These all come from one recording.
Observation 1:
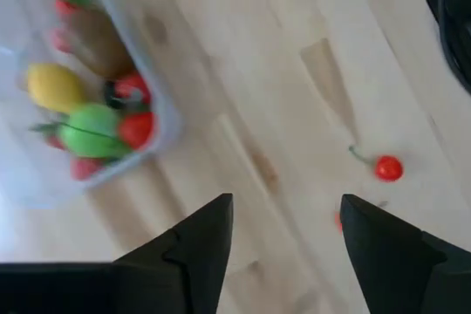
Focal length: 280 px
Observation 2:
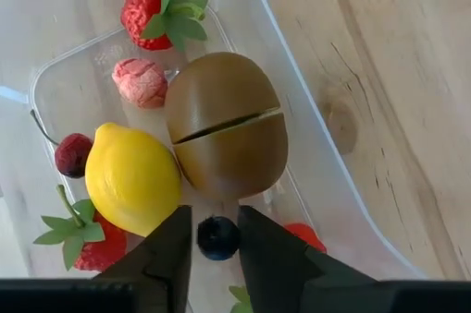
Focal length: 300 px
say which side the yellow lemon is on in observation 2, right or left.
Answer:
left
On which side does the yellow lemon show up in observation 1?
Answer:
left
